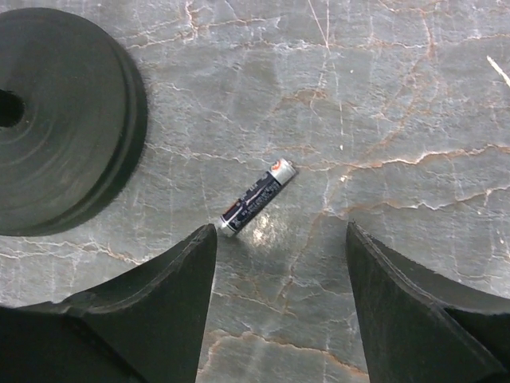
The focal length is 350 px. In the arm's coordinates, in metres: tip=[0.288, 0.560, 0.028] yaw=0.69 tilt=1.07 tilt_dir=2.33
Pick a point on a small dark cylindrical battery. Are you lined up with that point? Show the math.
Small dark cylindrical battery: at (249, 205)
Going straight down, the gripper lands at: (282, 233)
Offset right in the image ≈ -0.015 m
Offset up in the image ≈ 0.013 m
Image right, in the arm's axes = (cos(yaw), sin(yaw)) = (cos(0.69), sin(0.69)) = (0.771, 0.637)
Image up, in the arm's axes = (-sin(yaw), cos(yaw)) = (-0.637, 0.771)
Move = offset right × image right + offset up × image up = -0.015 × (0.771, 0.637) + 0.013 × (-0.637, 0.771) = (-0.020, 0.000) m
New position = tip + move = (0.288, 0.560) + (-0.020, 0.000) = (0.268, 0.560) m
Distance to move = √((-0.020)² + 0.000²) = 0.02000 m
Lined up (within 0.02 m)? 0.02000 ≥ 0.02, so no
